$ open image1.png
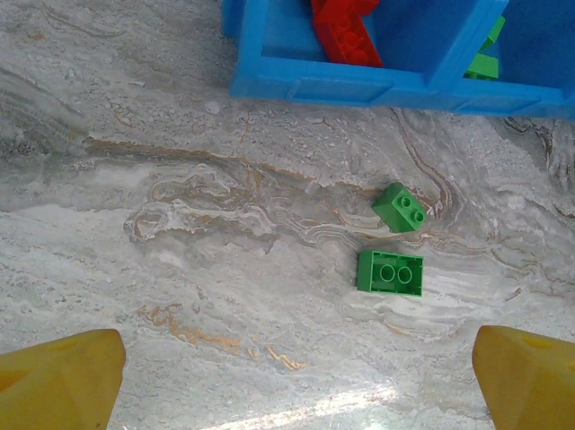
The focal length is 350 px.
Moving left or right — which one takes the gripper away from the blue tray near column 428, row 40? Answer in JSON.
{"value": "left"}

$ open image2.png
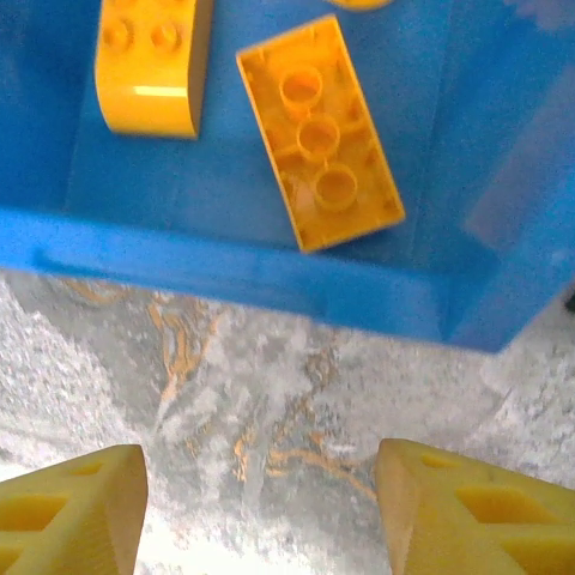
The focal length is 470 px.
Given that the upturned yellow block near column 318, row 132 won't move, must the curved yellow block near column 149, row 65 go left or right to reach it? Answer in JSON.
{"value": "right"}

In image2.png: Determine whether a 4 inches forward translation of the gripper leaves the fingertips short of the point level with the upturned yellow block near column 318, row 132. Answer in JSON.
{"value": false}

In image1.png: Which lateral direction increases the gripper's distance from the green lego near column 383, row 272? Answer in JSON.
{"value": "left"}

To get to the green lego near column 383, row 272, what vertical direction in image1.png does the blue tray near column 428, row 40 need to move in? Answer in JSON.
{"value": "down"}

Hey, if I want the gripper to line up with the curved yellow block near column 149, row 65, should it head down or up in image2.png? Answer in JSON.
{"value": "up"}

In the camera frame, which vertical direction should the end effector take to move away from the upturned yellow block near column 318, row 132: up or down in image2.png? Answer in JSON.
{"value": "down"}

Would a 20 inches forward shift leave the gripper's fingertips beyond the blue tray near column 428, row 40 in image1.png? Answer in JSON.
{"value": true}

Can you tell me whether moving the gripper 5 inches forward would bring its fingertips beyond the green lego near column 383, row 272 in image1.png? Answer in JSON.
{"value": false}

